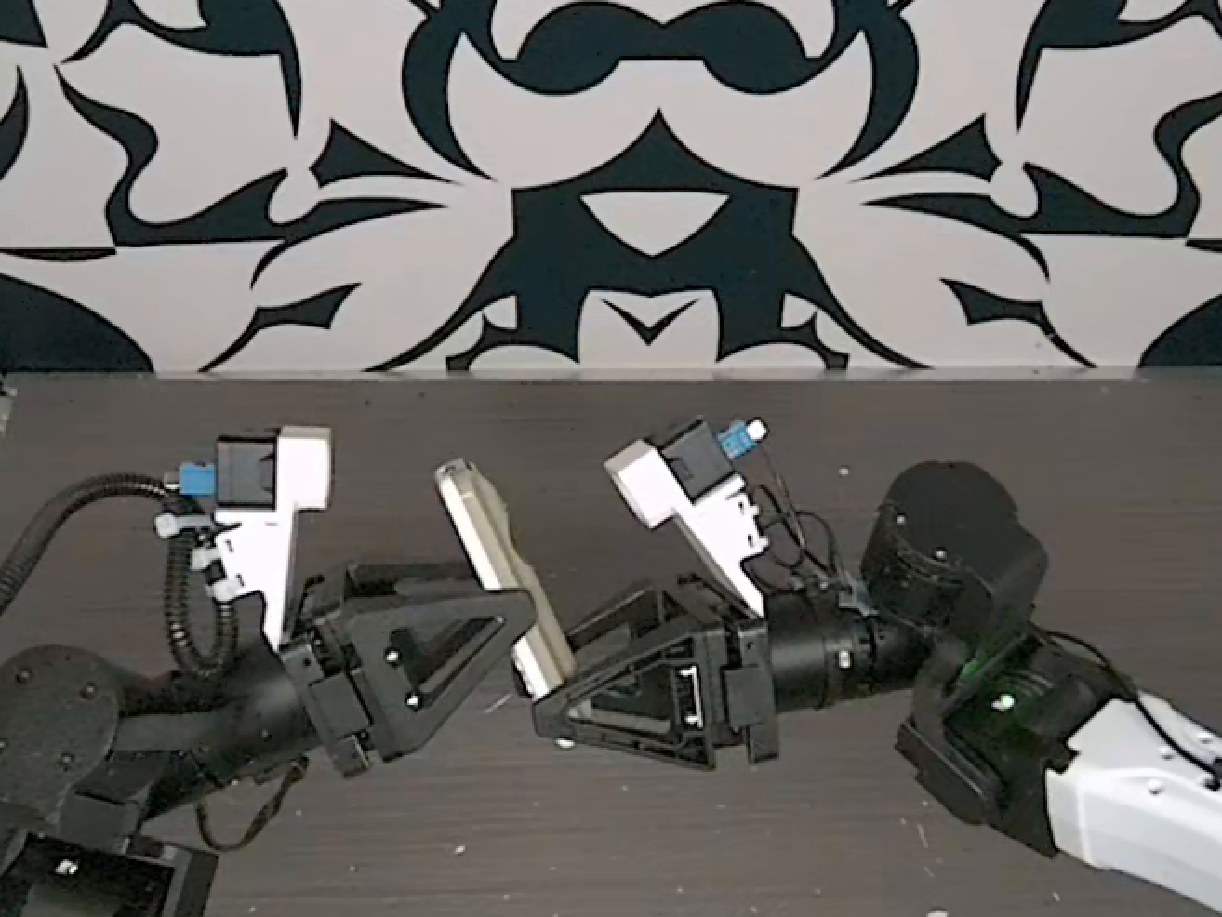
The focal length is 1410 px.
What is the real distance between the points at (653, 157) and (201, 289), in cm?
40.0
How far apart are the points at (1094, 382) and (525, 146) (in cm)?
55.5
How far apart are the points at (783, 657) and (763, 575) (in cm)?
4.0
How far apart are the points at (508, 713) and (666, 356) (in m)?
0.389
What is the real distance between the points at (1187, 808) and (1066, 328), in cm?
78.0
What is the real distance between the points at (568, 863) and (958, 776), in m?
0.410
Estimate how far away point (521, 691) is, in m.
0.616
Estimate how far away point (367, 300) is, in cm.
120.5
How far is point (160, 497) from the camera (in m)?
0.592
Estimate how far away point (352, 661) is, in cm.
57.8
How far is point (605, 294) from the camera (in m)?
1.212
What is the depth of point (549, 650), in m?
0.607
